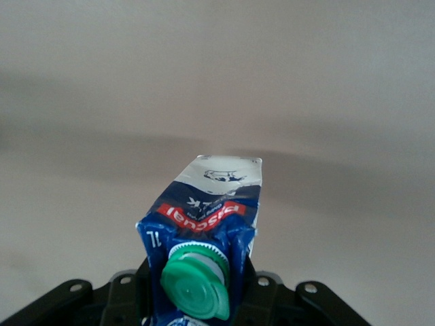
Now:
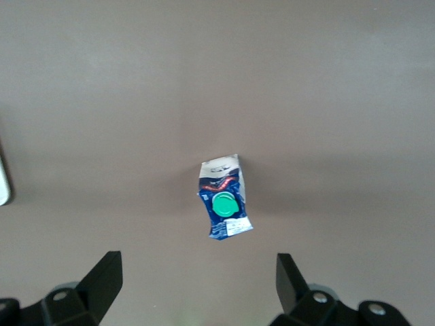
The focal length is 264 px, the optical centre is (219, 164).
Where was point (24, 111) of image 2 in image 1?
out of view
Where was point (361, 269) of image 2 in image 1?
[378, 278]
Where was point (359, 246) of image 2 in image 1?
[382, 255]
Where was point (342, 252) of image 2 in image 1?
[362, 258]
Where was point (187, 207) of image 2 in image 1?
hidden
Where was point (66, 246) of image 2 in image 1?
[45, 210]
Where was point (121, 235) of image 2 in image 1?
[110, 206]
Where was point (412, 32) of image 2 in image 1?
out of view
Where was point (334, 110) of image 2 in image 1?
[400, 93]
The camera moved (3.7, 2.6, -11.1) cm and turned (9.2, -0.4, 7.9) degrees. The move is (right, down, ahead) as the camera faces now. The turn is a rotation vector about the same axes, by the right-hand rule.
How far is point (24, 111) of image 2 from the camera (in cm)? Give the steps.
Match in image 1: out of view, so can't triangulate
Depth by eye ~ 52.3 cm
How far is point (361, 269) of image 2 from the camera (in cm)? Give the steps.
Match in image 1: (378, 278)
Lens distortion: small
Corrected for the turn = (378, 278) rotated by (-9.2, 0.4, -7.9) degrees = (412, 307)
Disparity in x = 412 - 361 = 51 px
Pixels from centre = 412 - 219 = 193 px
Depth = (focal length * move right - pixels from centre * move ahead) / disparity = (264 * 3.7 - 193 * (-11.1)) / 51 = (976.8 - (-2142.3)) / 51 = 3119.1 / 51 = 61.2 cm
